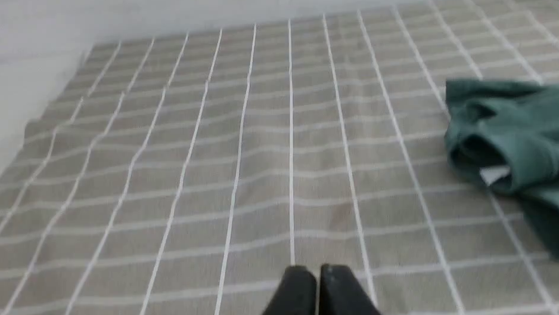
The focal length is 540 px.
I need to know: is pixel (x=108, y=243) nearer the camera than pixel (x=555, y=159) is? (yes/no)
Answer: No
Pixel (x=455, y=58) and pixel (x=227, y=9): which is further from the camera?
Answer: Pixel (x=227, y=9)
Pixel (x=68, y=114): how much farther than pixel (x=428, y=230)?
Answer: About 25.0 cm
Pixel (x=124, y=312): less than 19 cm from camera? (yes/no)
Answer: No
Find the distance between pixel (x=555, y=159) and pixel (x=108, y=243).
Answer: About 31.3 cm
